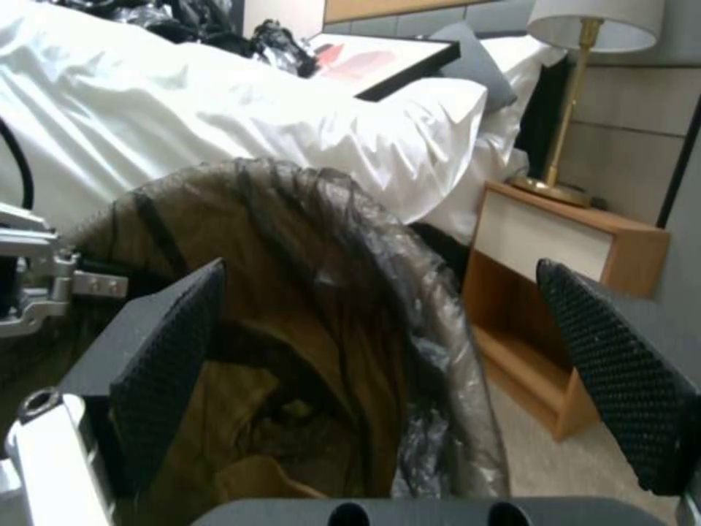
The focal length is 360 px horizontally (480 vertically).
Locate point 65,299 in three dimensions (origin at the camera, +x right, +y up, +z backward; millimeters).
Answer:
(-163, -16, -202)

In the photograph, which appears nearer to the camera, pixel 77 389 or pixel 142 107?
pixel 77 389

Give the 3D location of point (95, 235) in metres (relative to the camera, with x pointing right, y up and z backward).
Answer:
(-0.144, 0.011, -0.201)

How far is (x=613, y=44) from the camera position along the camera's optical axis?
3.290ft

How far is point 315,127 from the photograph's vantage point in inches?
27.72

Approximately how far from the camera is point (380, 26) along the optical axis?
6.397 feet

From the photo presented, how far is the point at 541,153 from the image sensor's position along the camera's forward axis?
123.2 centimetres

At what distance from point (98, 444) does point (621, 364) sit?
0.113 m

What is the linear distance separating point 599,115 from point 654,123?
0.148 m

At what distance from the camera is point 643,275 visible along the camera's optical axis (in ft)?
3.083

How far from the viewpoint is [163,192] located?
0.200 meters

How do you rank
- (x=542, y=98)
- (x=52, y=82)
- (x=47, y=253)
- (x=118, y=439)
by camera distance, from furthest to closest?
(x=542, y=98)
(x=52, y=82)
(x=47, y=253)
(x=118, y=439)

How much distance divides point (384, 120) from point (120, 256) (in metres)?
0.674

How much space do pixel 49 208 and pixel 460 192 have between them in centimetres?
95.1

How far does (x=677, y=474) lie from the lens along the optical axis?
0.072 meters

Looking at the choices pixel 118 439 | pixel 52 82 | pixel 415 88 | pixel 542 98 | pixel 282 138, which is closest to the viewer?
pixel 118 439

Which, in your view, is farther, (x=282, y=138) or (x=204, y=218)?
(x=282, y=138)

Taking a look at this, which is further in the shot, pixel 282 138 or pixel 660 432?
pixel 282 138

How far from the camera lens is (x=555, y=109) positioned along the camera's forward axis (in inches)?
46.73

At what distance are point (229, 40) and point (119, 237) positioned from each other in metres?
1.047

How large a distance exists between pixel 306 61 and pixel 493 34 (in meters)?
0.733

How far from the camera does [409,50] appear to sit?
3.423 ft

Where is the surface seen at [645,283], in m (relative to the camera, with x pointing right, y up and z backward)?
(0.806, -0.043, -0.963)
